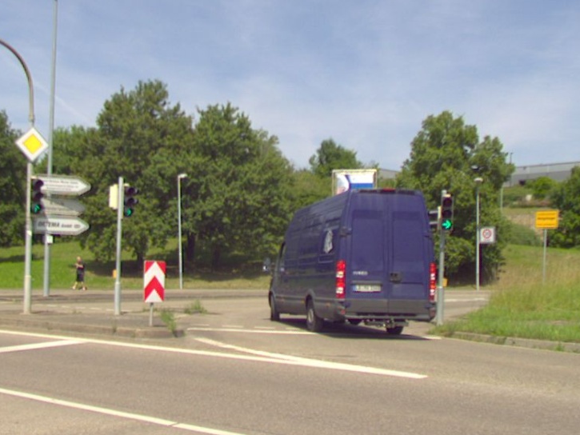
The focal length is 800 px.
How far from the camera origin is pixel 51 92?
29167 millimetres

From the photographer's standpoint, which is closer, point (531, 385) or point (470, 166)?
point (531, 385)

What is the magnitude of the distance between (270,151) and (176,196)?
8.73 m

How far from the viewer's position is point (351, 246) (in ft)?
47.7

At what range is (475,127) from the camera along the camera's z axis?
170 ft

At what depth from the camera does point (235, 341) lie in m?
14.2

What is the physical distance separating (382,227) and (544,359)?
3.72 m

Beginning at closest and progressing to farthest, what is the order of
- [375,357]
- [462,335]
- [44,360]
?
[44,360] < [375,357] < [462,335]

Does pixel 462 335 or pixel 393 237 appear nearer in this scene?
pixel 393 237

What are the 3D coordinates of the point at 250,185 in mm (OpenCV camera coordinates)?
(-2537, -1867, 49055)

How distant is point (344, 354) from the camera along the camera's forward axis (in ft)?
40.4

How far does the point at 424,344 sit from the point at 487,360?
276 cm

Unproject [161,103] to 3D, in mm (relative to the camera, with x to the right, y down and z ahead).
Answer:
(-8740, -7475, 53463)

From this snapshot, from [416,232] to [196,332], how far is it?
16.0 ft

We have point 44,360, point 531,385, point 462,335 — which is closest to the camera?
point 531,385

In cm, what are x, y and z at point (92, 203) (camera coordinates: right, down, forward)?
(-1243, -86, 4918)

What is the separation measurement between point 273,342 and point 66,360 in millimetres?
4252

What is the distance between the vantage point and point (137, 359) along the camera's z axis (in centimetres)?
1117

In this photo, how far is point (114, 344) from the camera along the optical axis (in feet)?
43.5

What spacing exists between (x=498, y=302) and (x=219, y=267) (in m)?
31.5

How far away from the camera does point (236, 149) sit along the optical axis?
50.2m

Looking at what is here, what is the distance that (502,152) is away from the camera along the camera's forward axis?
170ft

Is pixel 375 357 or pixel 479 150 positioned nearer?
pixel 375 357
